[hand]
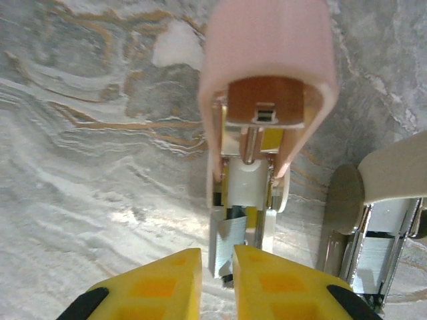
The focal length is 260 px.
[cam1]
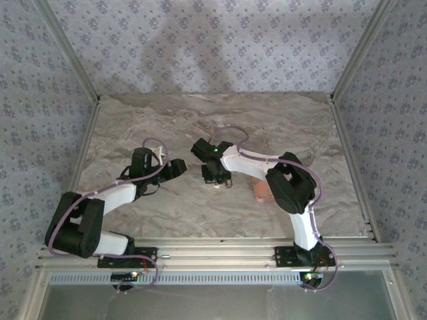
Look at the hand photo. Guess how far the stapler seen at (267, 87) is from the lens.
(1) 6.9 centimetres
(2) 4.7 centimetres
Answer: (2)
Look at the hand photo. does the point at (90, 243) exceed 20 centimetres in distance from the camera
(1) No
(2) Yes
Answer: (1)
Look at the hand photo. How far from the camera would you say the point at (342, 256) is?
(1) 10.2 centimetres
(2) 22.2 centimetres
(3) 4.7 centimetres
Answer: (1)
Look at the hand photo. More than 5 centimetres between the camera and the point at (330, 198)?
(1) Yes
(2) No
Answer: (1)
